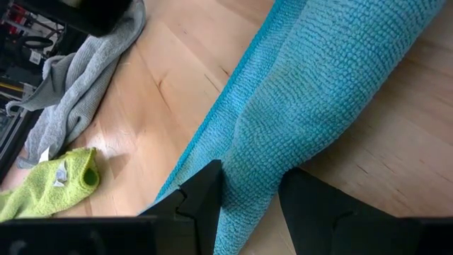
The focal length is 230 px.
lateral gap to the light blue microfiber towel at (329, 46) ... 2.8 cm to the right
